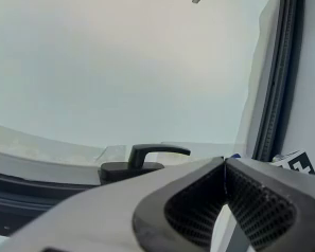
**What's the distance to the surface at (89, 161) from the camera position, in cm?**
Somewhere near 31.5 centimetres.

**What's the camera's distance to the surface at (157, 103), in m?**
Estimated at 0.332 metres.

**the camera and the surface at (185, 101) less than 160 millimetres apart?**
no

